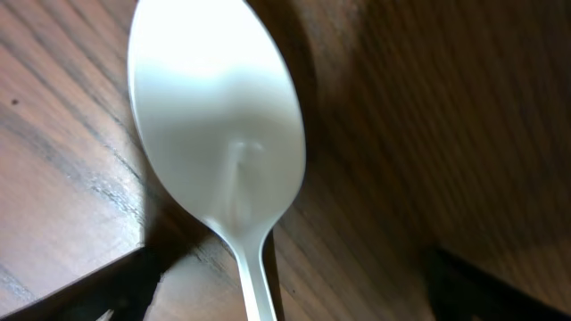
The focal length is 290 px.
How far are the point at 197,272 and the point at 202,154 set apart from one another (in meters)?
0.046

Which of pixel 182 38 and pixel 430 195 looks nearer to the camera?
pixel 182 38

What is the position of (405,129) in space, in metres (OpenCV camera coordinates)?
(0.031, -0.008, 0.076)

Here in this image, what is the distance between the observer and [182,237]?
91 mm

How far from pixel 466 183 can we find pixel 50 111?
11.5 cm

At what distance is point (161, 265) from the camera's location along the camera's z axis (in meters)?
0.096

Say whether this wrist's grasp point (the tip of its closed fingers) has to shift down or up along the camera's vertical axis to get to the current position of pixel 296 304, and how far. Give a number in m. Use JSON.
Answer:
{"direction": "down", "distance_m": 0.018}

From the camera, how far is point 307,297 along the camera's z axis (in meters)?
0.102

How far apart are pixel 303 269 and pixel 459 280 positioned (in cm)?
4.5

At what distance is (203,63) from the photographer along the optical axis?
64 millimetres

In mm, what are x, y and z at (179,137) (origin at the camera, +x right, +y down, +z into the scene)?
(-27, -6, 72)

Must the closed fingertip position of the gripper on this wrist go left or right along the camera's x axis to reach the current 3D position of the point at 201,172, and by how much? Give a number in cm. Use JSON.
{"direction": "left", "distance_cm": 2.2}

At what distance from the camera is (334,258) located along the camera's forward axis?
0.094 m

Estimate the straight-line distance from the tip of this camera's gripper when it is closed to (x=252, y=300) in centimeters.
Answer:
1.9

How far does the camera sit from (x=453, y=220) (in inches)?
3.46

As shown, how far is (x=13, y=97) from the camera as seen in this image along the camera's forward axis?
7.3 cm

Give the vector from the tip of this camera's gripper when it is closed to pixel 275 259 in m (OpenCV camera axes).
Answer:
(-0.003, -0.002, -0.001)

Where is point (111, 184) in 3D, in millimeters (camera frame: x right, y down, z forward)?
(-51, 7, 84)

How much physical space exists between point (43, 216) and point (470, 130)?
0.127 metres

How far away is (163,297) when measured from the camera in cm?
10.2

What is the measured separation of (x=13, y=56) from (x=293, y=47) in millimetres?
67

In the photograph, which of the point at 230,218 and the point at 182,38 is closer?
the point at 182,38

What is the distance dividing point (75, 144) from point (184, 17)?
0.158ft

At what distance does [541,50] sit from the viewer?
0.068 metres
